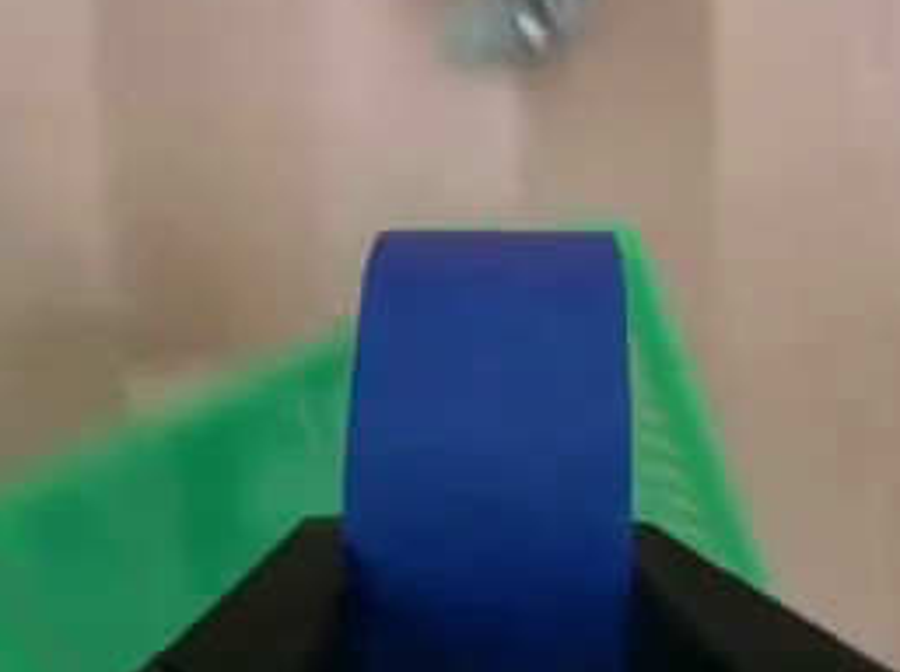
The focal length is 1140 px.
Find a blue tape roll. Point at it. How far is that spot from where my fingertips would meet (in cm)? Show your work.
Where the fingertips would meet: pixel (495, 582), depth ≈ 10.9 cm
Blue tape roll: pixel (485, 484), depth ≈ 9.3 cm
Forward = object depth - fingertip depth = 9.3 - 10.9 = -1.6 cm
Right of the fingertips ≈ -0.2 cm
Down from the fingertips ≈ -1.1 cm
Straight-line distance = √(forward² + right² + down²) = √((-1.6)² + (-0.2)² + (-1.1)²) = 2.0 cm
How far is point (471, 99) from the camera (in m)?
0.253
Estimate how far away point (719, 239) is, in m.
0.269
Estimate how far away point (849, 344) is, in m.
0.280
